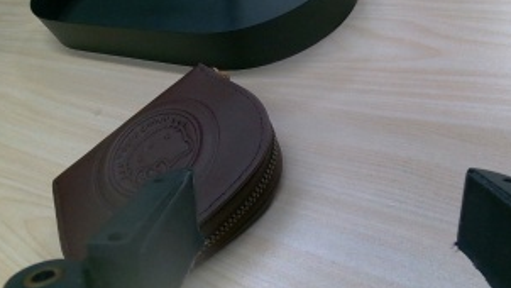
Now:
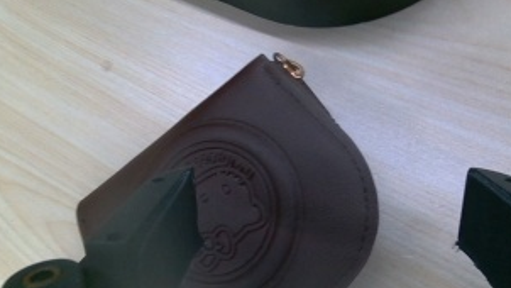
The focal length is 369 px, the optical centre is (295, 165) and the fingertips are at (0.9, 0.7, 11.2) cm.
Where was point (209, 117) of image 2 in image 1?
[160, 101]
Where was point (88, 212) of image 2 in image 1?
[61, 185]
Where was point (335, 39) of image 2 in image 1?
[258, 73]
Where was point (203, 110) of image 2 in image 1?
[157, 100]
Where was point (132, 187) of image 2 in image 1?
[99, 156]
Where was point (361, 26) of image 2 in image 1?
[275, 64]
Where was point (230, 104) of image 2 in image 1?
[176, 91]
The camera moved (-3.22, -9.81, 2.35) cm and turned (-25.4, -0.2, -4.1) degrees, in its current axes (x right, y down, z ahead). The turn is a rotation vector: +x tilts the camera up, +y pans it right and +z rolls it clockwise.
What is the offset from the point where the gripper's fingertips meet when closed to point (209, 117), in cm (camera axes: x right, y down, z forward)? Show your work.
Same point in image 1: (160, 101)
Lens distortion: small
With the camera's turn undone = (160, 101) rotated by (25.4, 0.2, 4.1) degrees = (145, -108)
Parallax in y = -108 − 117 = -225 px
Pixels from centre = -108 − 165 = -273 px
Depth = (focal length × move down − pixels from centre × move ahead) / parallax = (369 × (-9.81) − (-273) × 2.35) / (-225) = (-3619.89 − (-641.55)) / (-225) = -2978.34 / (-225) = 13.2 cm
Right of the camera = (x − centre x) × depth / focal length = (209 − 295) × 13.2 / 369 = -3.1 cm
Down from the camera = (y − centre y) × depth / focal length = (117 − 165) × 13.2 / 369 = -1.7 cm
Offset = (right, down, depth) − fingertips = (-3.1, -1.7, 13.2) − (0.9, 0.7, 11.2) = (-4.0, -2.4, 2.0) cm
If I closed now, would that point be between the fingertips? no
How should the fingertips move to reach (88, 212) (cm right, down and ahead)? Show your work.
Same point in image 1: (61, 185)
Lens distortion: small
With the camera's turn undone = (61, 185) rotated by (25.4, 0.2, 4.1) degrees = (47, -5)
Parallax in y = -5 − 212 = -217 px
Pixels from centre = -5 − 165 = -170 px
Depth = (focal length × move down − pixels from centre × move ahead) / parallax = (369 × (-9.81) − (-170) × 2.35) / (-217) = (-3619.89 − (-399.5)) / (-217) = -3220.39 / (-217) = 14.8 cm
Right of the camera = (x − centre x) × depth / focal length = (88 − 295) × 14.8 / 369 = -8.3 cm
Down from the camera = (y − centre y) × depth / focal length = (212 − 165) × 14.8 / 369 = 1.9 cm
Offset = (right, down, depth) − fingertips = (-8.3, 1.9, 14.8) − (0.9, 0.7, 11.2) = (-9.2, 1.2, 3.6) cm
If I closed now, would that point be between the fingertips? no
